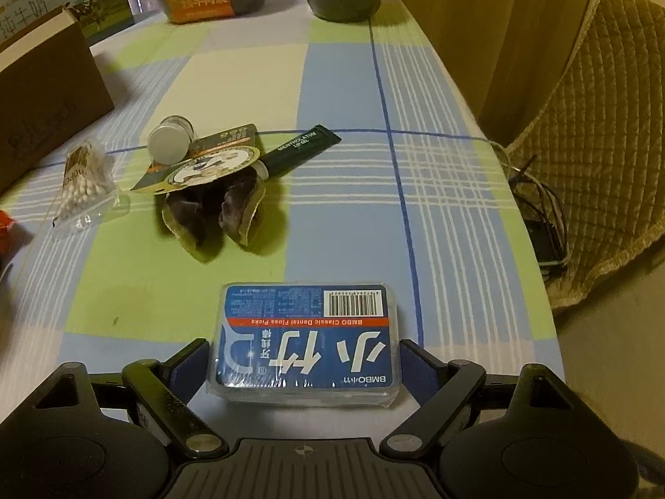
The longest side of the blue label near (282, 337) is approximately 7 cm.
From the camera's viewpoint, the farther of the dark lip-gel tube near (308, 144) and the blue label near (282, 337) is the dark lip-gel tube.
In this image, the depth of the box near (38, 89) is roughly 23 cm.
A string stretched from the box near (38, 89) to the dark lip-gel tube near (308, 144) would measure 28 cm.
